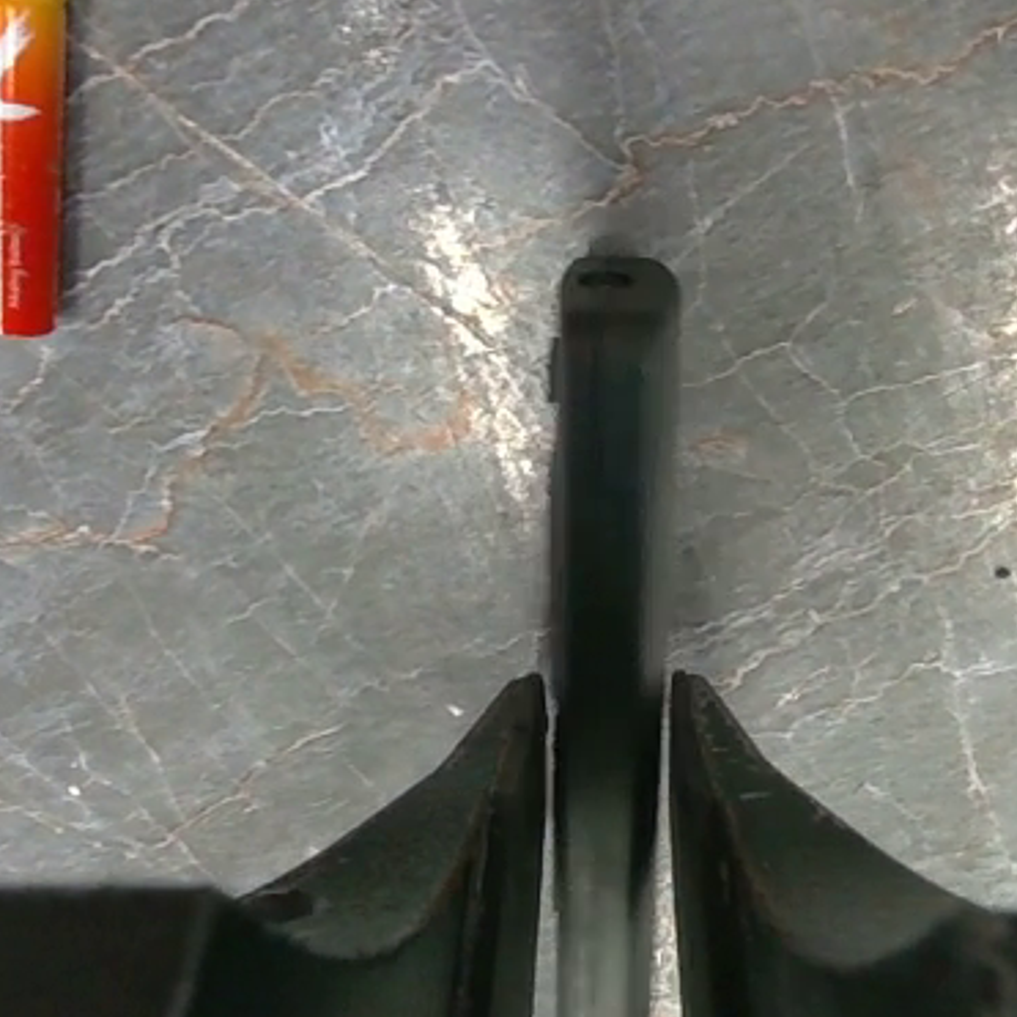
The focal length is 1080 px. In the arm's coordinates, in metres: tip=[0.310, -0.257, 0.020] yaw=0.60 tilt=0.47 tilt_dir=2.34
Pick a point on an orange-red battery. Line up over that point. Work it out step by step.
Orange-red battery: pixel (17, 4)
Going straight down, the gripper lands at: (606, 707)
Gap right in the picture: about -0.065 m
Gap up in the picture: about 0.088 m
Picture right, in the arm's axes = (cos(yaw), sin(yaw)) = (cos(0.60), sin(0.60)) = (0.825, 0.565)
Picture up, in the arm's axes = (-sin(yaw), cos(yaw)) = (-0.565, 0.825)
Move = gap right * picture right + gap up * picture up = -0.065 * (0.825, 0.565) + 0.088 * (-0.565, 0.825) = (-0.103, 0.036) m
Goal = tip + move = (0.310, -0.257) + (-0.103, 0.036) = (0.207, -0.221) m
Distance to move = sqrt((-0.103)^2 + 0.036^2) = 0.109 m
Lined up already (within 0.02 m)? 0.109 >= 0.02, so no
